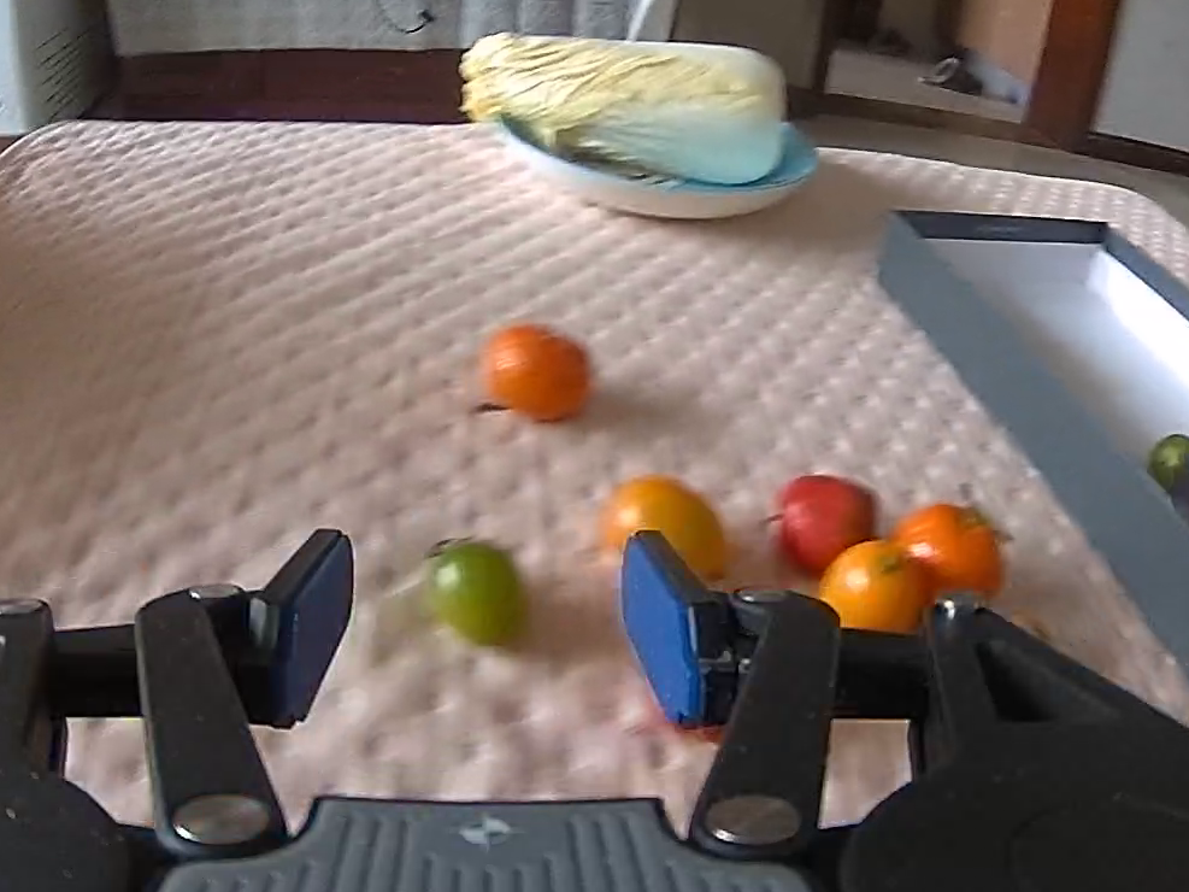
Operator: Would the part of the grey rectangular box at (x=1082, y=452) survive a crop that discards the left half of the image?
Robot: yes
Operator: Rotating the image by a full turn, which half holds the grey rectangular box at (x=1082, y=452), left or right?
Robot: right
